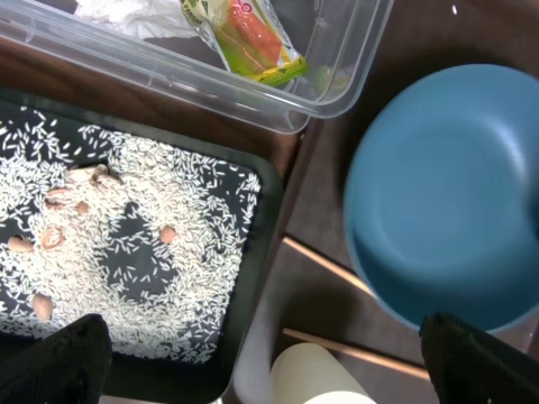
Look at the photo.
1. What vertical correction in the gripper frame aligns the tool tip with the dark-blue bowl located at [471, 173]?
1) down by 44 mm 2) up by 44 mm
1)
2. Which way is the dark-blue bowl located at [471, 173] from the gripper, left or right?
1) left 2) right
2)
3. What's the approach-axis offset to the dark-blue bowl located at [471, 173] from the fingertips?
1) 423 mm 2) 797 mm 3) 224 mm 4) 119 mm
3)
